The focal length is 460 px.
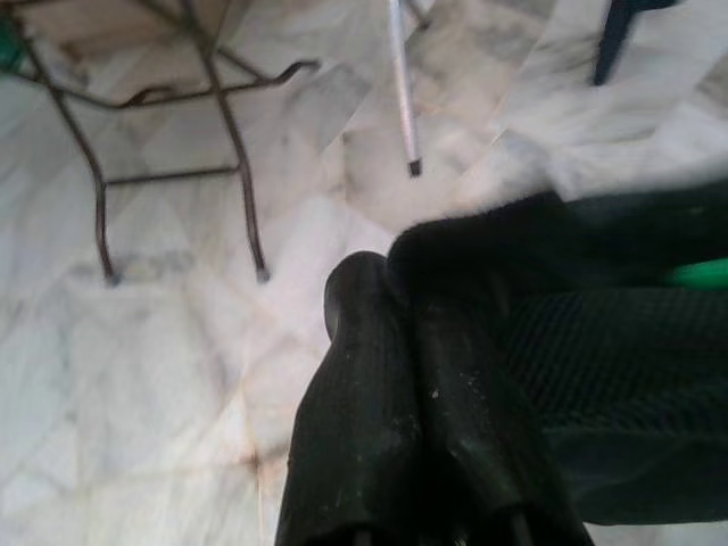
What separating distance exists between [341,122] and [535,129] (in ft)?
1.40

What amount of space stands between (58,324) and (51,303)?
0.07 metres

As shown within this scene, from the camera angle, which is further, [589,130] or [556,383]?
[589,130]

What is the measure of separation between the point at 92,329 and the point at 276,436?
52.2 cm

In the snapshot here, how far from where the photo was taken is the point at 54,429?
3.085 feet

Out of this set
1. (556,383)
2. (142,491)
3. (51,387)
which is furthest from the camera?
(51,387)

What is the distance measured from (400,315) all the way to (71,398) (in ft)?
3.64

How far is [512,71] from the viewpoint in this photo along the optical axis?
0.98m

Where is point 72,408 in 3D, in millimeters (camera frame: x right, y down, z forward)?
(-613, 276, 947)

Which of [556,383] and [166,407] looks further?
[166,407]

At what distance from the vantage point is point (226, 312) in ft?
3.07

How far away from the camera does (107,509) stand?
847mm

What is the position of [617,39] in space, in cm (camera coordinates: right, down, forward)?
(41.9, -39.6, 75.0)

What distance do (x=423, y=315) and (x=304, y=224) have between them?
2.996ft

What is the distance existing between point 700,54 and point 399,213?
65.6cm

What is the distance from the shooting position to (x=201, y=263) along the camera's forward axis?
100.1 centimetres

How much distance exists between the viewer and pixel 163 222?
108.0cm

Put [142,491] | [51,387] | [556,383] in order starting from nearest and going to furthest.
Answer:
1. [556,383]
2. [142,491]
3. [51,387]

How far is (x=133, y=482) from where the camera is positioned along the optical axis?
85.2 centimetres

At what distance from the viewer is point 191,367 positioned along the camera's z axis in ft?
2.97

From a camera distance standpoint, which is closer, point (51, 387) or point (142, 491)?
point (142, 491)

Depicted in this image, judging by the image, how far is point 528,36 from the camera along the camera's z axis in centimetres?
100.8

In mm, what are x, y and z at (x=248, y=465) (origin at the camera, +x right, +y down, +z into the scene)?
(-206, 334, 805)
